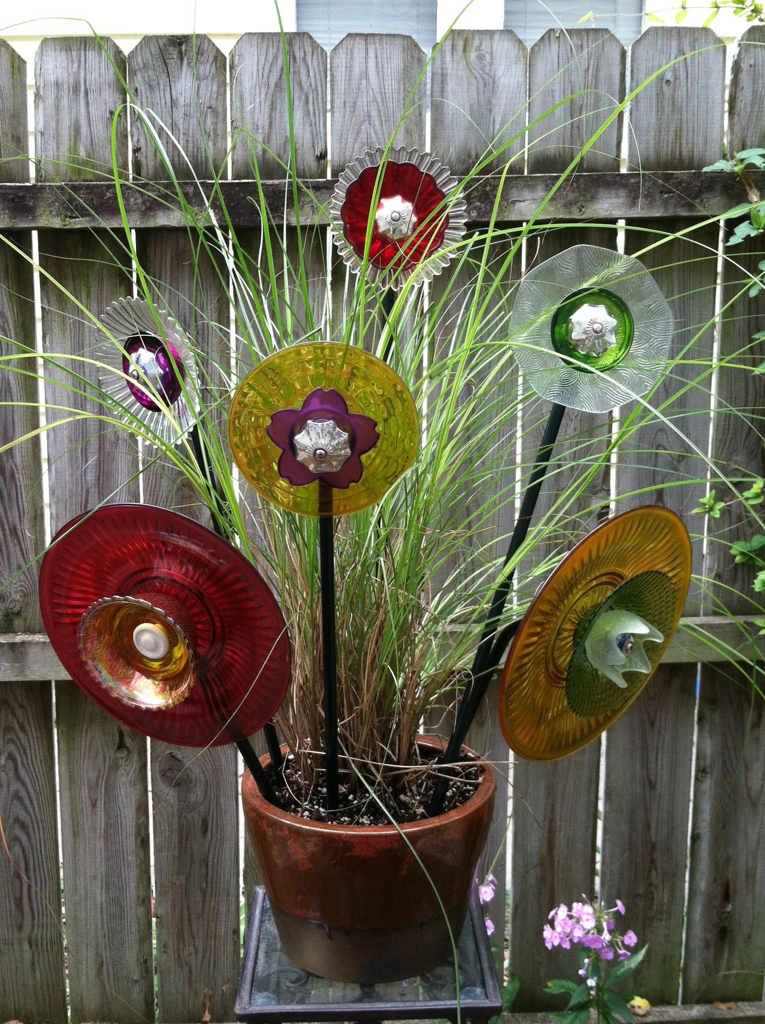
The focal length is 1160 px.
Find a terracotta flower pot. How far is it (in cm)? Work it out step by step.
Pixel: (369, 884)
Edges: (268, 894), (473, 874)
Apparent size = √((473 − 268)² + (894 − 874)²) = 206 px
True size ≈ 25.1 cm
Depth = focal length × true size / apparent size = 1160 × 25.1 / 206 = 141.3 cm
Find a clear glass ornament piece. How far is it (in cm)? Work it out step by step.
Pixel: (575, 338)
Edges: (556, 256), (626, 401)
Apparent size = √((626 − 556)² + (401 − 256)²) = 161 px
True size ≈ 20.3 cm
Depth = focal length × true size / apparent size = 1160 × 20.3 / 161 = 146.3 cm
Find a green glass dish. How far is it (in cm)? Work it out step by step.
Pixel: (615, 334)
Edges: (562, 301), (623, 358)
Apparent size = √((623 − 562)² + (358 − 301)²) = 83 px
True size ≈ 10.4 cm
Depth = focal length × true size / apparent size = 1160 × 10.4 / 83 = 145.3 cm
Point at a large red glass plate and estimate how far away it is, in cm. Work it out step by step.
Pixel: (202, 595)
Edges: (68, 523), (276, 710)
Apparent size = √((276 − 68)² + (710 − 523)²) = 280 px
True size ≈ 31.1 cm
Depth = focal length × true size / apparent size = 1160 × 31.1 / 280 = 128.8 cm
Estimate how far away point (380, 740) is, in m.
1.525
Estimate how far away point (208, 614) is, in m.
1.295
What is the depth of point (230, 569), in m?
1.260
